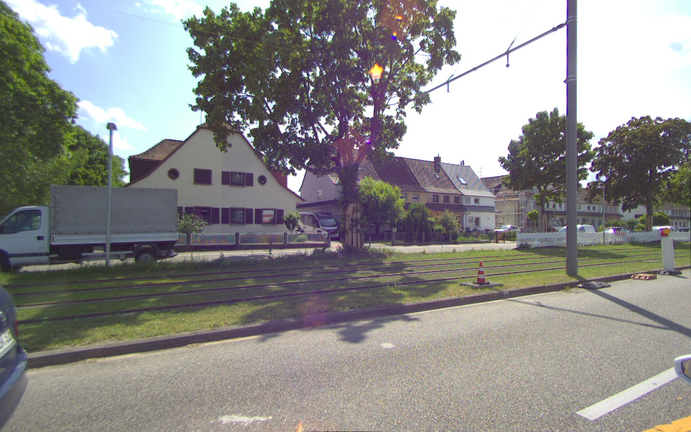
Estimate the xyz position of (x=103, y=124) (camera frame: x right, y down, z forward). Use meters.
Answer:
(-7.88, -2.91, 11.42)

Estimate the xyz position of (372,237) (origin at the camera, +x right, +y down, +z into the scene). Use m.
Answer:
(2.38, 1.73, 34.48)

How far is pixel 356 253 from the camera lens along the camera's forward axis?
52.0 ft

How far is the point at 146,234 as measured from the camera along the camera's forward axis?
506 inches

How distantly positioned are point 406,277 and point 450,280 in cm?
138

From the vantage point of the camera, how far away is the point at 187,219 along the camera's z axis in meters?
22.2

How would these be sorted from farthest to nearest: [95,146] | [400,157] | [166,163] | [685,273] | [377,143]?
1. [400,157]
2. [95,146]
3. [166,163]
4. [377,143]
5. [685,273]

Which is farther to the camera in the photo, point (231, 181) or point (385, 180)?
point (385, 180)

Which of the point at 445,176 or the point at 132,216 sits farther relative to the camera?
the point at 445,176

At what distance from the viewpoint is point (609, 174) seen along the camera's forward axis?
121ft

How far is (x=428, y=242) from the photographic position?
2902 centimetres

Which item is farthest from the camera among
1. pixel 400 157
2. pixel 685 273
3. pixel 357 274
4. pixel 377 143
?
pixel 400 157

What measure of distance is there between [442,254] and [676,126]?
1351 inches

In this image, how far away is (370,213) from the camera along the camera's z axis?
1332 inches

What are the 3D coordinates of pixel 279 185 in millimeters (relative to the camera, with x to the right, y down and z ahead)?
(-5802, -2679, 30006)

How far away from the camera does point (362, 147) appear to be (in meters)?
18.2

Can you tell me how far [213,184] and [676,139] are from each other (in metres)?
41.9

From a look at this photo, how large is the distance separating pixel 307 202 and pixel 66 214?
30.5 m

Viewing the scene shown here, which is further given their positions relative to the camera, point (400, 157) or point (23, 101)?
point (400, 157)

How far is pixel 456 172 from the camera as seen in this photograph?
2004 inches

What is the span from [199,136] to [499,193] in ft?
148

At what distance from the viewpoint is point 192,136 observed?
26.5 metres

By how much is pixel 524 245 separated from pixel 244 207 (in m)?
20.7
